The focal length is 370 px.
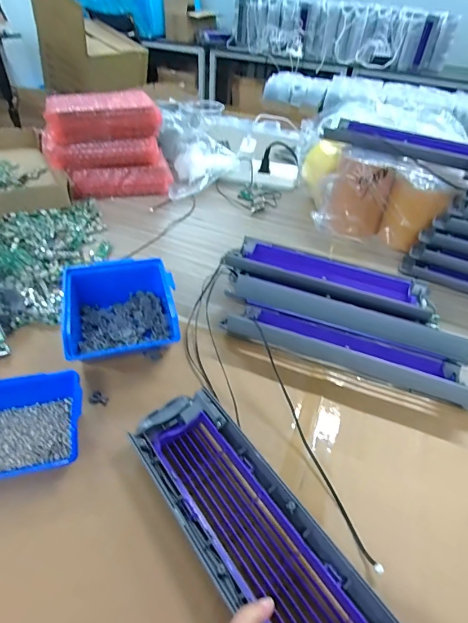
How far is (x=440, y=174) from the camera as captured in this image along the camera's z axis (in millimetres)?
603

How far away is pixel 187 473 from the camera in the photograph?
32.2cm

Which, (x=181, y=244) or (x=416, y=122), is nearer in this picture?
(x=181, y=244)

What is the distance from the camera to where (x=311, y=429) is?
366 millimetres

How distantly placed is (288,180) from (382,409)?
58.7 cm

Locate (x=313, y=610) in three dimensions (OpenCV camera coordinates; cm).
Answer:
(5.6, 21.1, 25.8)

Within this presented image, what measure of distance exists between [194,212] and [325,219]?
0.254 metres

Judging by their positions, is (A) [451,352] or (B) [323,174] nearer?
(A) [451,352]

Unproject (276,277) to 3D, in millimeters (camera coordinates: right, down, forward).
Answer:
(56, -45, 485)

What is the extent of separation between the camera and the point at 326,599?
0.262 meters

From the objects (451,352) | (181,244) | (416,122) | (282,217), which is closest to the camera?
(451,352)

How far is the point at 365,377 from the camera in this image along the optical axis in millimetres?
428

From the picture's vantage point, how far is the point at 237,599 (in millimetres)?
248

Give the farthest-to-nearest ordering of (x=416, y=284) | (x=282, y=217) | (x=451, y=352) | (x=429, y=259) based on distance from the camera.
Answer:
1. (x=282, y=217)
2. (x=429, y=259)
3. (x=416, y=284)
4. (x=451, y=352)

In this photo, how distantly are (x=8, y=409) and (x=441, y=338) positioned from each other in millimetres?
464

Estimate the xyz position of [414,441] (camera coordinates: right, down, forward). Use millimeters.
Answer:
(185, 133, 376)

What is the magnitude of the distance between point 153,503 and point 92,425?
3.78 inches

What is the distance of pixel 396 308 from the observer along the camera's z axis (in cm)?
46.4

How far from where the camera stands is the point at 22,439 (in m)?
0.327

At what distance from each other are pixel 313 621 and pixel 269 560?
0.045m

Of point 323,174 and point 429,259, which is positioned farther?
point 323,174

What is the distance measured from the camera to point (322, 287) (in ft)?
1.584

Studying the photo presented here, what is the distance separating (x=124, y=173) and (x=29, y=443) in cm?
55.4
